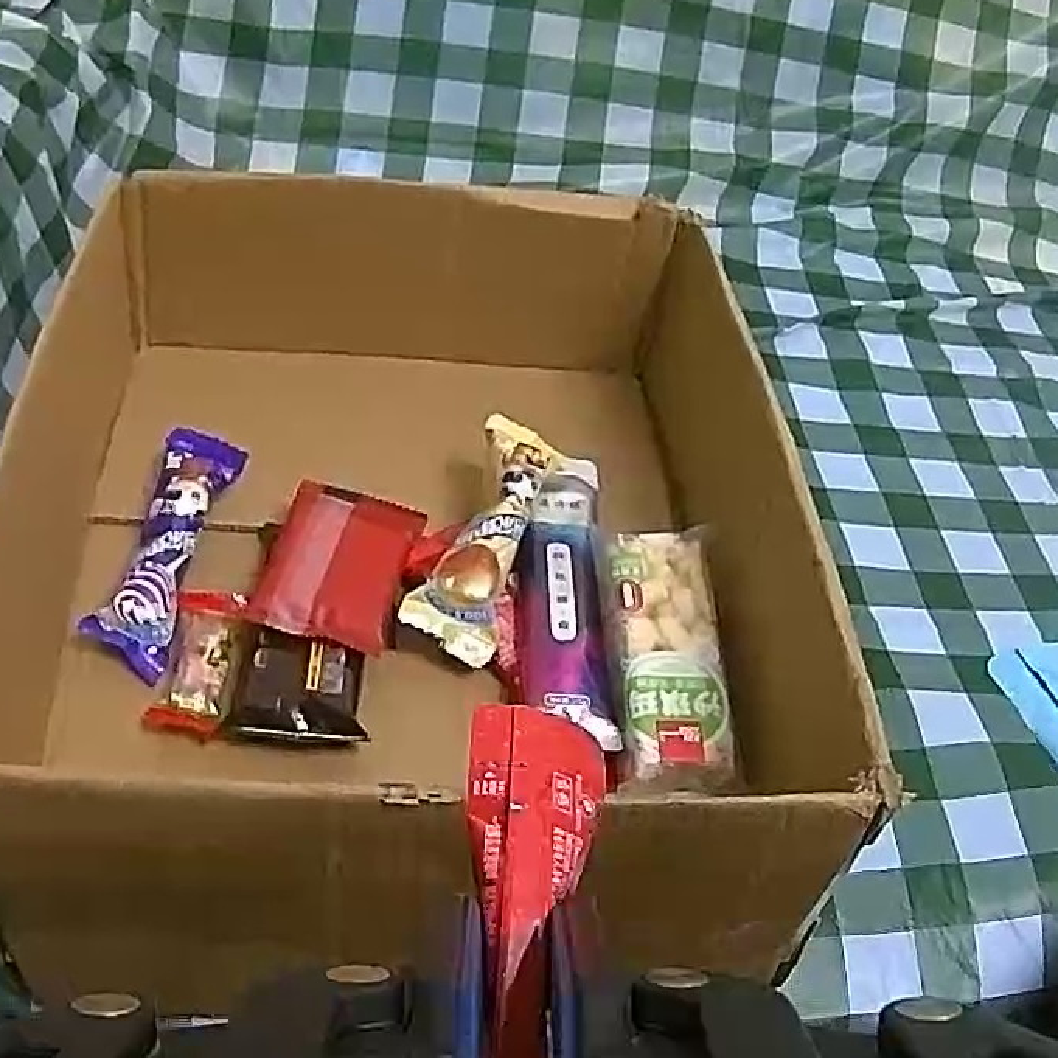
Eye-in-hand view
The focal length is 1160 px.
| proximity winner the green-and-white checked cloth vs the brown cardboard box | brown cardboard box |
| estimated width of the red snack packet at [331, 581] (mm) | 52 |
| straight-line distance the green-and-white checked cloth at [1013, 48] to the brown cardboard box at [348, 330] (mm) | 561 |
